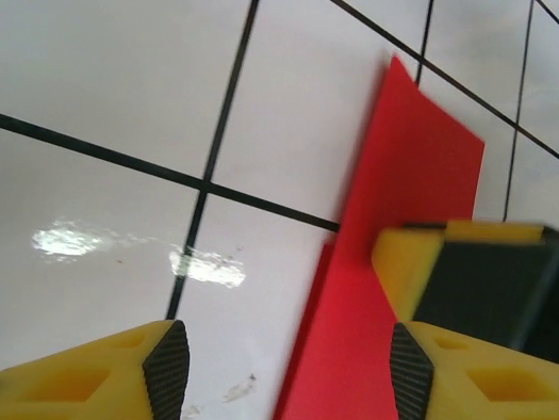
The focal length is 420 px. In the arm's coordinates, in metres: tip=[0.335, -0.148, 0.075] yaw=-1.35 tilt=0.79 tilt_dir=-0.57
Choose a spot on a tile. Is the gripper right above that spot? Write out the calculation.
Tile: at (97, 35)
Where the gripper would land: (179, 294)
Gap right in the picture ≈ -0.029 m
Gap up in the picture ≈ 0.085 m
Picture right, in the arm's axes = (cos(yaw), sin(yaw)) = (cos(-1.35), sin(-1.35)) = (0.219, -0.976)
Picture up, in the arm's axes = (-sin(yaw), cos(yaw)) = (0.976, 0.219)
Move = gap right × picture right + gap up × picture up = -0.029 × (0.219, -0.976) + 0.085 × (0.976, 0.219) = (0.077, 0.047) m
Target = tip + move = (0.335, -0.148) + (0.077, 0.047) = (0.412, -0.101) m
Length of the move = √(0.077² + 0.047²) = 0.090 m
Lined up (within 0.02 m)? 0.090 ≥ 0.02, so no
